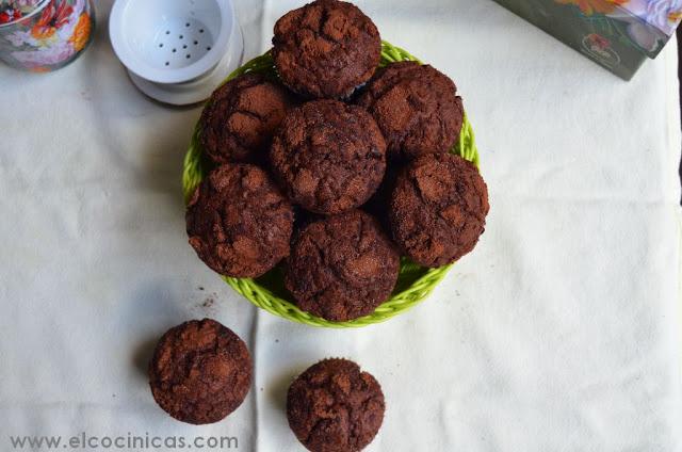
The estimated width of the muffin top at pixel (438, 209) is 72 mm.
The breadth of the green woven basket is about 194 mm.
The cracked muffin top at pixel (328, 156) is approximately 70 mm in width.
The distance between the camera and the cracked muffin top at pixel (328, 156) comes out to 665 mm.
